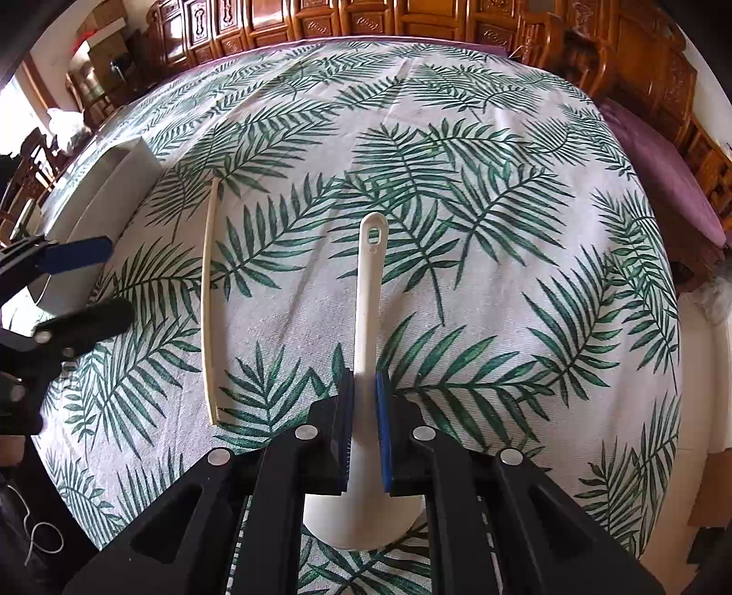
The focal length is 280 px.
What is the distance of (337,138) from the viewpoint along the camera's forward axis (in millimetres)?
208

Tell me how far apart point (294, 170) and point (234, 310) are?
0.12 metres

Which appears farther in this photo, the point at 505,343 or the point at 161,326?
the point at 161,326

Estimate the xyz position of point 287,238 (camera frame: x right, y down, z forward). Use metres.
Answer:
(-0.049, -0.045, 0.171)

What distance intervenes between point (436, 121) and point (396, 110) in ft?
0.13

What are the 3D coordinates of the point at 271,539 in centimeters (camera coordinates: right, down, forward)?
(-1.9, 4.8, 4.2)

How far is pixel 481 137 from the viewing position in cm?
20.1

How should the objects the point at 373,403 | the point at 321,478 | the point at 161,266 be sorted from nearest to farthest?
the point at 321,478, the point at 373,403, the point at 161,266

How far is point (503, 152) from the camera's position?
0.19 m

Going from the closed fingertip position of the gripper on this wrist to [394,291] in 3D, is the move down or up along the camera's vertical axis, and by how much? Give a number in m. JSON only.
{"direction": "up", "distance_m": 0.046}

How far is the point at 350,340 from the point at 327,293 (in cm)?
3.0

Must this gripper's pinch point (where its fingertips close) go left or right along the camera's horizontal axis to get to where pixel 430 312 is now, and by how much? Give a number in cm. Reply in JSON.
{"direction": "right", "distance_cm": 3.3}

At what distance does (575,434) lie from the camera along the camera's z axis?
110 mm

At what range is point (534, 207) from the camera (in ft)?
0.55

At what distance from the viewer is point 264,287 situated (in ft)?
0.52

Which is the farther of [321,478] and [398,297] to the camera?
[398,297]

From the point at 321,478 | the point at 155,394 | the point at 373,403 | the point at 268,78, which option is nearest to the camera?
the point at 321,478

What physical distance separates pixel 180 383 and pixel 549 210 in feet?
0.90

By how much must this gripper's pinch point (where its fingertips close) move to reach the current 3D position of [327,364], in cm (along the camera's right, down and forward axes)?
(-2.0, -0.9, 0.9)

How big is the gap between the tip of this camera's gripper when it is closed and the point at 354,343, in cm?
2.4

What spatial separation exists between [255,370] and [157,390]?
0.08 m

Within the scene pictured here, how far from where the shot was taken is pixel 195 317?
156 mm

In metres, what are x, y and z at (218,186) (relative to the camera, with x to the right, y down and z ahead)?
(-0.124, -0.104, 0.201)

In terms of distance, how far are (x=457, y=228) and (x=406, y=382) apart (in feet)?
0.32

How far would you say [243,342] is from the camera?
5.77 inches

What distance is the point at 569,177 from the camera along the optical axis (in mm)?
179

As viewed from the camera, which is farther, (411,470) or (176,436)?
(176,436)
